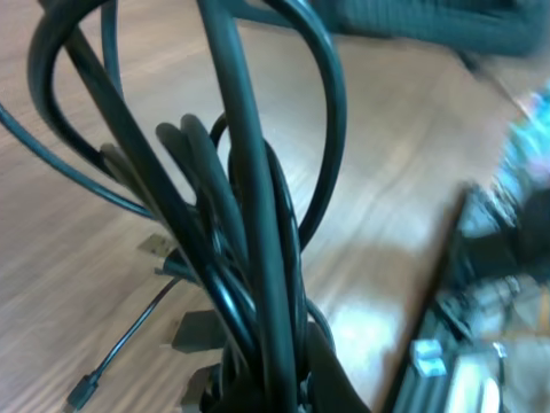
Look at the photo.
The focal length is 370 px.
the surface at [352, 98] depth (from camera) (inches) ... 18.3
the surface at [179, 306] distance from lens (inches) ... 10.6
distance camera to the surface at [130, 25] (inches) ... 13.1
